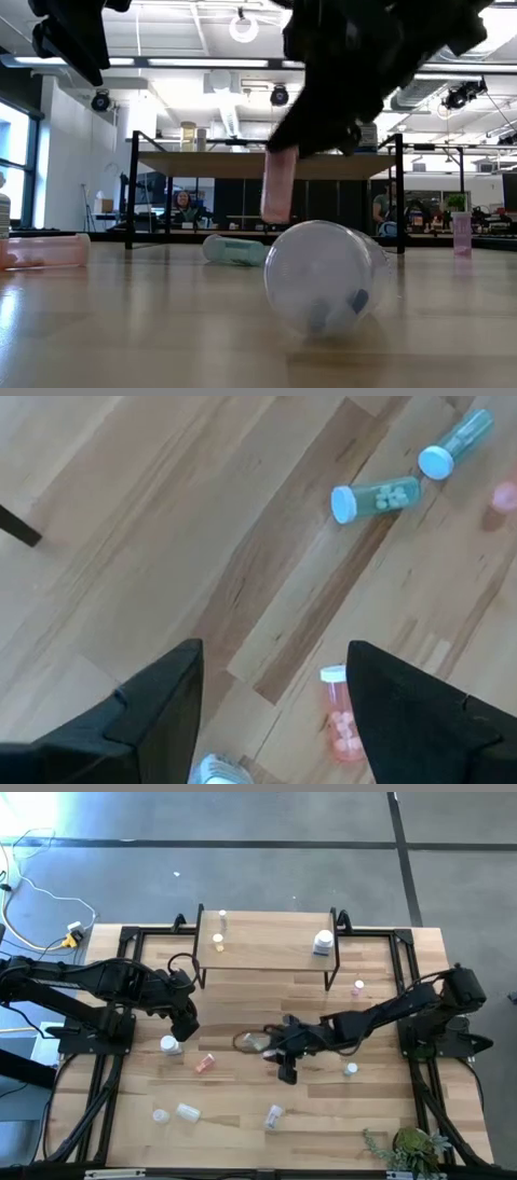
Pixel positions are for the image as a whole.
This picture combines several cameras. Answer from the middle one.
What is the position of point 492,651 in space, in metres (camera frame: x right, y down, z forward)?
(0.178, 0.047, 0.329)

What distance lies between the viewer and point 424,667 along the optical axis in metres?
0.32

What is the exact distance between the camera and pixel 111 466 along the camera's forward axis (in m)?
0.30

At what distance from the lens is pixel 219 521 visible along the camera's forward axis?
0.31m

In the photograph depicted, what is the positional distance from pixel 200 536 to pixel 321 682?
13.6cm

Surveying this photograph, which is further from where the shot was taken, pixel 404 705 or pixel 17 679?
pixel 17 679

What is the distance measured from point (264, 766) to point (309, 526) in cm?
17.5

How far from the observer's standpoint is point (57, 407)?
0.30m

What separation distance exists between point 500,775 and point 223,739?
0.848 ft

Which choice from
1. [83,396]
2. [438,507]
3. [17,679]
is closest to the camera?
[17,679]

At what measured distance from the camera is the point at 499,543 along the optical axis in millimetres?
341

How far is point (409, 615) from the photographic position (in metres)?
0.32

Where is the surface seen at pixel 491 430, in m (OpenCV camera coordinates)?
(0.190, -0.130, 0.352)

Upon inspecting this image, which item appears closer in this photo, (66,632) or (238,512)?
(66,632)

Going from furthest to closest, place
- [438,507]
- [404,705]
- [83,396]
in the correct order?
[438,507] > [83,396] > [404,705]

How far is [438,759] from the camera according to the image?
0.07 metres

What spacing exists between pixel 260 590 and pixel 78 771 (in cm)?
27.0

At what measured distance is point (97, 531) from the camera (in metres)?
0.30

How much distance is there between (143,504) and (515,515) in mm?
291

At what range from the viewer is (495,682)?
326mm

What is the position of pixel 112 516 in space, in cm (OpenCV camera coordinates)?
(-10.4, -5.2, 30.1)

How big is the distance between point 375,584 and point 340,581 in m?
0.03
